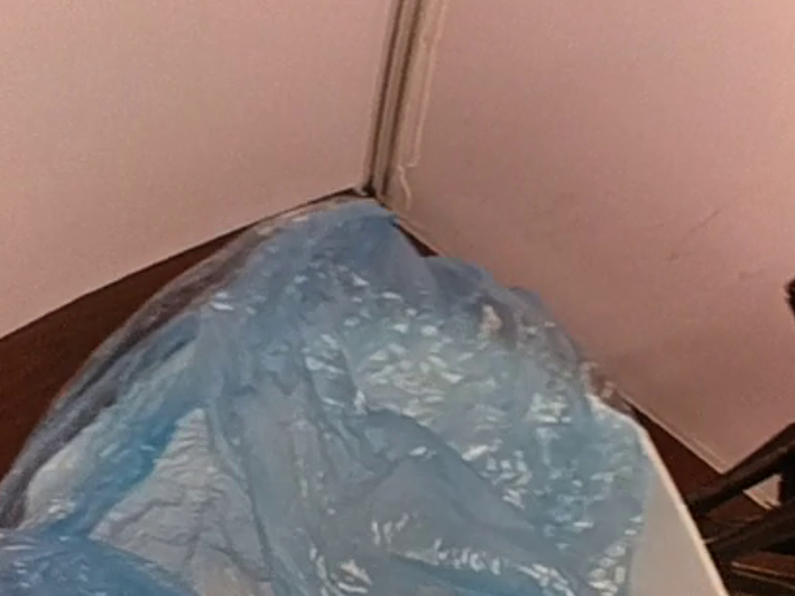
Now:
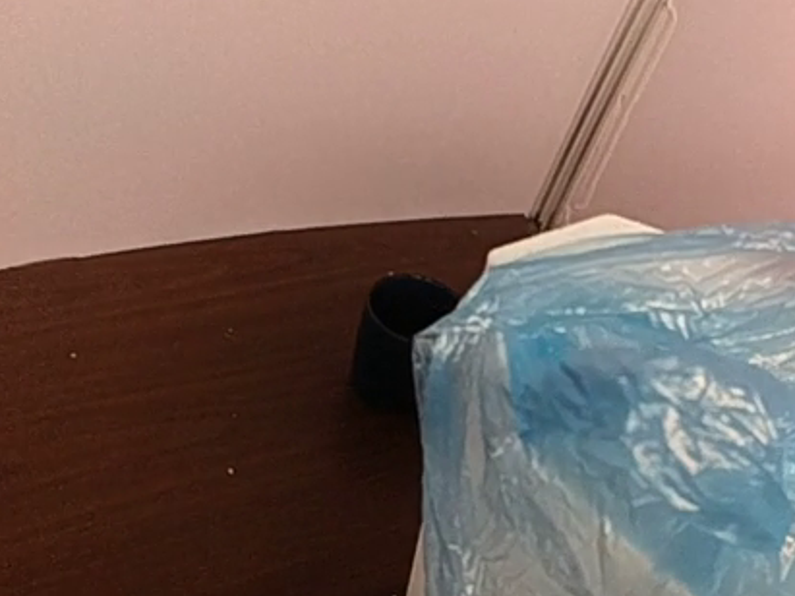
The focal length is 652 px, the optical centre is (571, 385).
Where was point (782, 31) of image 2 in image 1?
out of view
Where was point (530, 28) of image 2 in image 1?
out of view
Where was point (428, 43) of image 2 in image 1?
[178, 55]
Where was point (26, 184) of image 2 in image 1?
out of view
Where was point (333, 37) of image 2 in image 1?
[71, 89]
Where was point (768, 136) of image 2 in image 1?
[581, 50]
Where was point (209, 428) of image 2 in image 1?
hidden
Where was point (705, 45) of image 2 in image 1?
out of view
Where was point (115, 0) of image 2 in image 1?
out of view
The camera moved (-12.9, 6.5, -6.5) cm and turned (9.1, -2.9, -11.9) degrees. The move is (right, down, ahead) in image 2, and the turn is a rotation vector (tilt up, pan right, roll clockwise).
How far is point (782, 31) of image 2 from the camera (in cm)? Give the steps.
In image 1: out of view, so can't triangulate
Depth ≈ 64.3 cm
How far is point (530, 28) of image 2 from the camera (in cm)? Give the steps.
In image 1: out of view, so can't triangulate
Depth ≈ 67.8 cm
